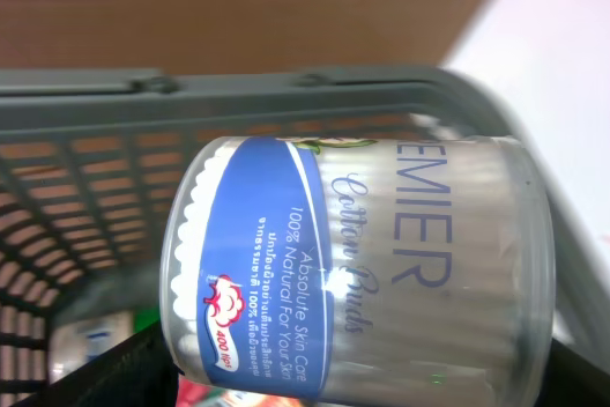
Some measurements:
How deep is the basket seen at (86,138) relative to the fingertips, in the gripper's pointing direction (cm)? 15.6
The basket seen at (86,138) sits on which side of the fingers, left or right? left
